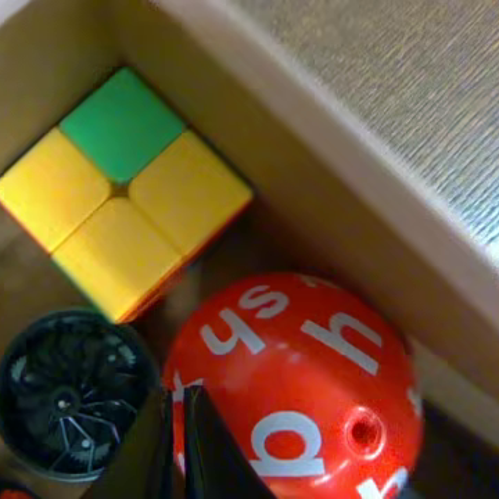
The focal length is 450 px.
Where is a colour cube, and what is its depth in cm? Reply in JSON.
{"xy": [121, 191], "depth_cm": 11.8}
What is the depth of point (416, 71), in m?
0.176
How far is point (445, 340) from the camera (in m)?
0.092
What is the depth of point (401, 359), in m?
0.100
